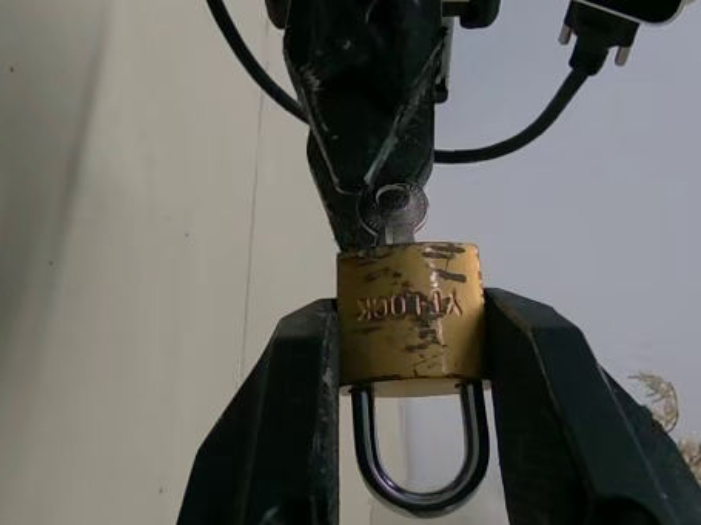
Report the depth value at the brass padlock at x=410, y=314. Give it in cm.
about 9.2 cm
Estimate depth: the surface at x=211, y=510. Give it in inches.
about 2.4 in
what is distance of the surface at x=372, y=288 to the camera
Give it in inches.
about 3.7 in
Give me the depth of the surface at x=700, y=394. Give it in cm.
about 68.1 cm
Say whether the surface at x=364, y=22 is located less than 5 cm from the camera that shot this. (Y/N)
N
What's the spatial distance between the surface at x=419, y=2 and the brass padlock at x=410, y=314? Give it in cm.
about 5.2 cm
